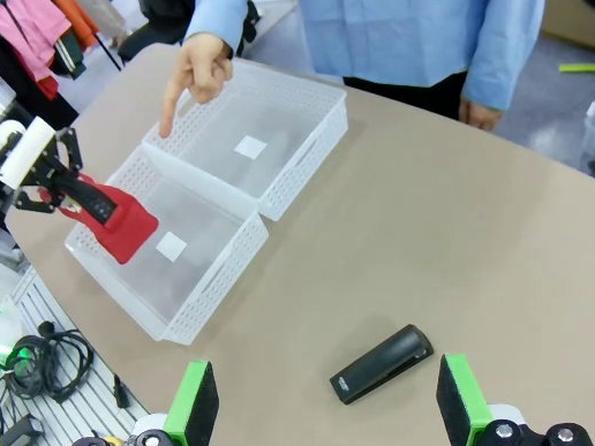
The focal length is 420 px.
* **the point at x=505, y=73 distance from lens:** 53.9 centimetres.
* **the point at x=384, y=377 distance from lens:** 43.9 centimetres.
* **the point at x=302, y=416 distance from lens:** 45.8 centimetres.
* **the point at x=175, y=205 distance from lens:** 67.8 centimetres.
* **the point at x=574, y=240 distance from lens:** 45.3 centimetres.
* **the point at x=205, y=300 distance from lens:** 52.6 centimetres.
